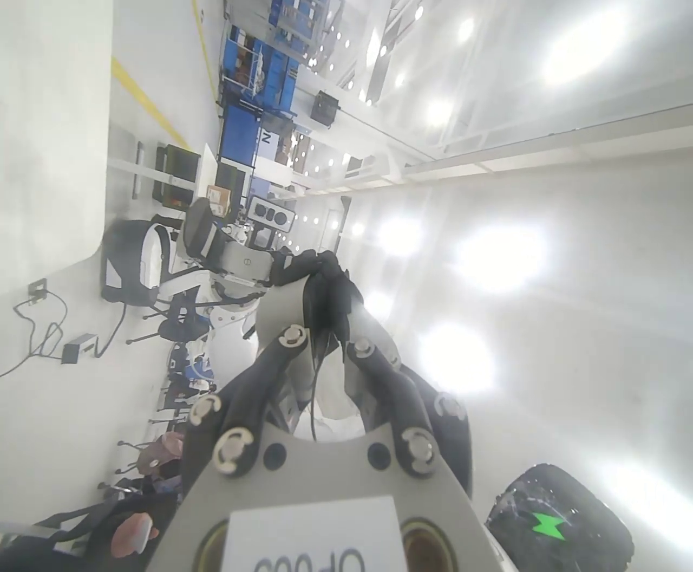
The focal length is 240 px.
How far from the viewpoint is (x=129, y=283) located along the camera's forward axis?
1.837 meters

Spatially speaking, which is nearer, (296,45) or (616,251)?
(616,251)

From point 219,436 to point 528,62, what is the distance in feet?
16.787

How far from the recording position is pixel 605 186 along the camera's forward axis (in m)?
2.754

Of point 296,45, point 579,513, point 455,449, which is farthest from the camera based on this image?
point 296,45

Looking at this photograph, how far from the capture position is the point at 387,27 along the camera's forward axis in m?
5.064

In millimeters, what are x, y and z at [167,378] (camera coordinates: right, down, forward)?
(-2866, 1622, 4166)

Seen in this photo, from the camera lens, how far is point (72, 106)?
0.313 metres

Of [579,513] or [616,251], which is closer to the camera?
[579,513]

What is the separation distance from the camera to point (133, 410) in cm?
305.5

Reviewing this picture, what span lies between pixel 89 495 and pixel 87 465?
418 millimetres

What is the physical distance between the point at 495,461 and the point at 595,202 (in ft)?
11.548

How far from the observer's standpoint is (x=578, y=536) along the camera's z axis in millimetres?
404

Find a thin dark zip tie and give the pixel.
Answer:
[315,378]

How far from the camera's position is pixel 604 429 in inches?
100.67

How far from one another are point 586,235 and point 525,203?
2.861 feet

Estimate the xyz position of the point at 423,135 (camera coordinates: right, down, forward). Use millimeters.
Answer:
(1859, -3063, 4971)

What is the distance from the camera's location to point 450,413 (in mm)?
72
